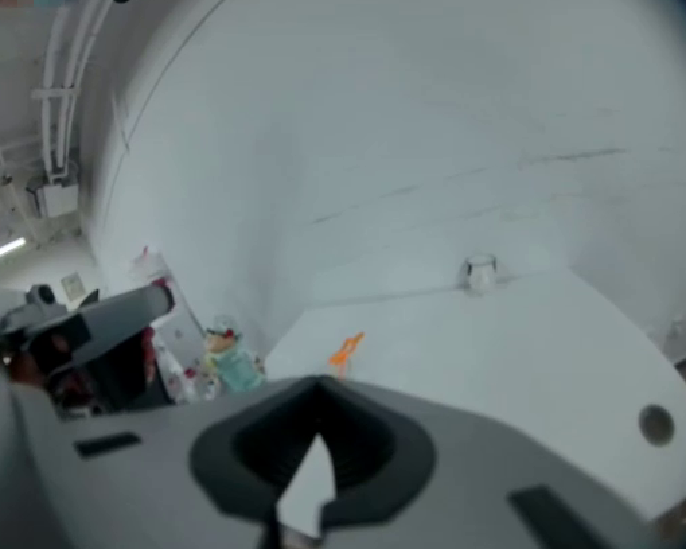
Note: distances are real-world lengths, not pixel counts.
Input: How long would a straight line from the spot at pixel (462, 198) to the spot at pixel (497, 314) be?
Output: 28.8 centimetres
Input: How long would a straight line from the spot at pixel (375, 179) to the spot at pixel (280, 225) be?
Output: 35.2 centimetres
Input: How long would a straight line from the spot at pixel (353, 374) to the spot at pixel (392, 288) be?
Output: 31.2 centimetres
